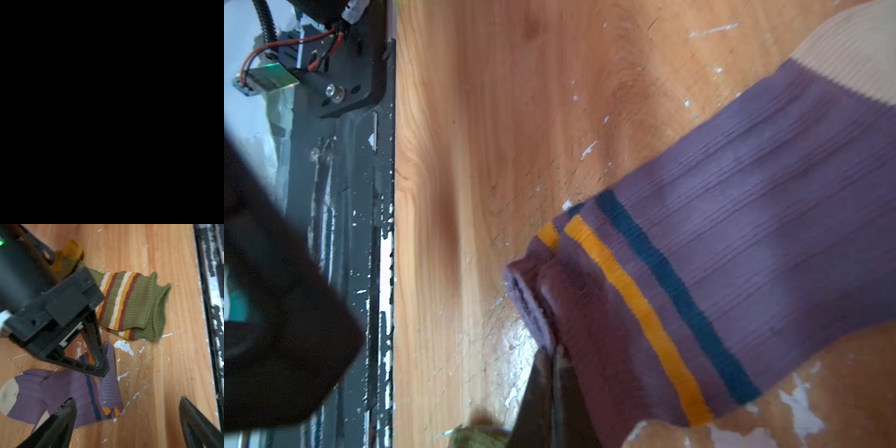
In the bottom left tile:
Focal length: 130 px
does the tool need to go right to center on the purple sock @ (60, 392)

No

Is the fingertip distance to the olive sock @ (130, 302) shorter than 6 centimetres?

No

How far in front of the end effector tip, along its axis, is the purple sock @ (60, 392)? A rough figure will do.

I'd say 10 centimetres.

